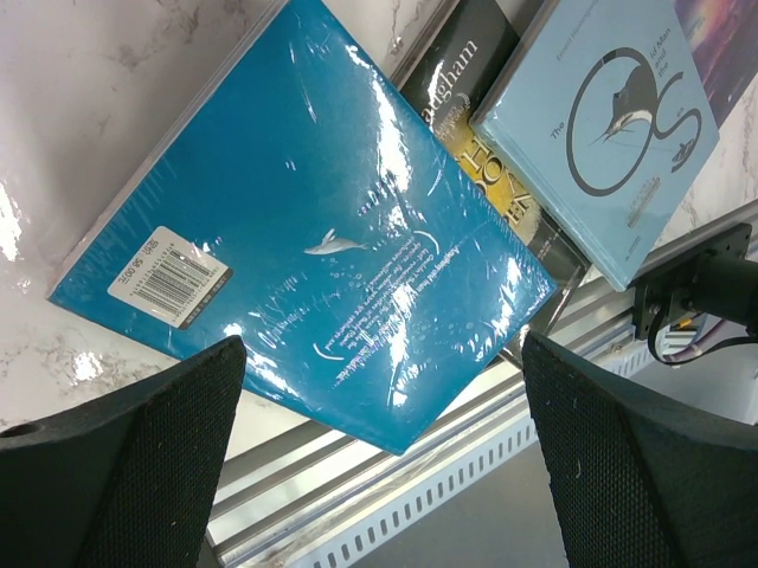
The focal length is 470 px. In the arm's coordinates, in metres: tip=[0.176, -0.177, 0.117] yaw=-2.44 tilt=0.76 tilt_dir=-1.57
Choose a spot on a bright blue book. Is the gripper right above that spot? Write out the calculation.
Bright blue book: pixel (301, 219)
Where the gripper would land: (295, 282)
Error right in the image ≈ 0.003 m
Error up in the image ≈ 0.029 m
Image right, in the arm's axes = (cos(yaw), sin(yaw)) = (cos(-2.44), sin(-2.44)) = (-0.764, -0.645)
Image up, in the arm's axes = (-sin(yaw), cos(yaw)) = (0.645, -0.764)
Move = error right · image right + error up · image up = 0.003 · (-0.764, -0.645) + 0.029 · (0.645, -0.764) = (0.016, -0.024) m
New position = tip + move = (0.176, -0.177) + (0.016, -0.024) = (0.192, -0.201) m
Length of the move = √(0.016² + (-0.024)²) = 0.029 m
Lined up (within 0.02 m)? 0.029 ≥ 0.02, so no
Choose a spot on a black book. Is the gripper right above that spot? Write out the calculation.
Black book: pixel (451, 68)
Where the gripper would land: (295, 282)
Error right in the image ≈ 0.098 m
Error up in the image ≈ 0.095 m
Image right, in the arm's axes = (cos(yaw), sin(yaw)) = (cos(-2.44), sin(-2.44)) = (-0.764, -0.645)
Image up, in the arm's axes = (-sin(yaw), cos(yaw)) = (0.645, -0.764)
Move = error right · image right + error up · image up = 0.098 · (-0.764, -0.645) + 0.095 · (0.645, -0.764) = (-0.014, -0.136) m
New position = tip + move = (0.176, -0.177) + (-0.014, -0.136) = (0.162, -0.313) m
Length of the move = √((-0.014)² + (-0.136)²) = 0.137 m
Lined up (within 0.02 m)? 0.137 ≥ 0.02, so no
